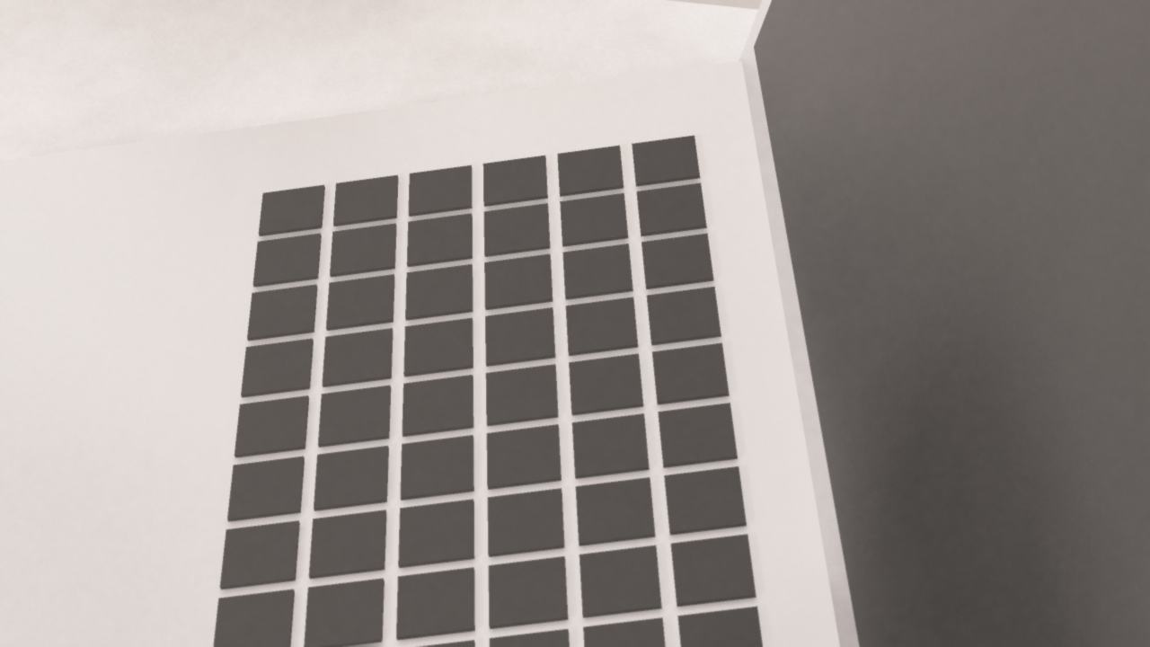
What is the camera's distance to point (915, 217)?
0.400 m

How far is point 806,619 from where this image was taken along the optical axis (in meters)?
0.410

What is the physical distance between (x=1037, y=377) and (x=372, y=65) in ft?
0.974

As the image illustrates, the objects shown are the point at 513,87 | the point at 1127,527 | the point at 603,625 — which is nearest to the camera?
the point at 1127,527

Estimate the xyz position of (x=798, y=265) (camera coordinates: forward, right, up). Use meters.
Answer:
(0.468, 0.050, 0.013)

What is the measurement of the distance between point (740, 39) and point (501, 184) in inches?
3.68

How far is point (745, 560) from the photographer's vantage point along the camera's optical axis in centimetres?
42.2

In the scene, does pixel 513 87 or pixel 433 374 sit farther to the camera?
pixel 513 87

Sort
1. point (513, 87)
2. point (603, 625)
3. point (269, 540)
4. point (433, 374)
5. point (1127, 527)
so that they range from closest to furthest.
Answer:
point (1127, 527)
point (603, 625)
point (269, 540)
point (433, 374)
point (513, 87)

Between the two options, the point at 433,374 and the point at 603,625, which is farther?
the point at 433,374

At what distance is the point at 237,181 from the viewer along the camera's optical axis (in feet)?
1.765

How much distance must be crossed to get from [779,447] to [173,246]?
0.170 metres

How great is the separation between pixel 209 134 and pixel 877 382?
0.224m

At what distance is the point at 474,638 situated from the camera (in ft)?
1.372

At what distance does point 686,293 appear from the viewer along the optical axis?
482 mm

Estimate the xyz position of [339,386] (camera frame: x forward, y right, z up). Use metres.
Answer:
(0.477, -0.054, -0.015)

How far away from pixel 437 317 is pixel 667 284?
2.15 inches

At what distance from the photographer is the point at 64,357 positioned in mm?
497

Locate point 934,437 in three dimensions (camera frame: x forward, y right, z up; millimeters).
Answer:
(373, 65, -20)

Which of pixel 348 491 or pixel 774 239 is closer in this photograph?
pixel 348 491

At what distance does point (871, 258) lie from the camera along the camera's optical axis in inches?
16.60

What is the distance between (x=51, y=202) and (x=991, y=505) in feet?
0.957

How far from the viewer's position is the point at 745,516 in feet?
1.413
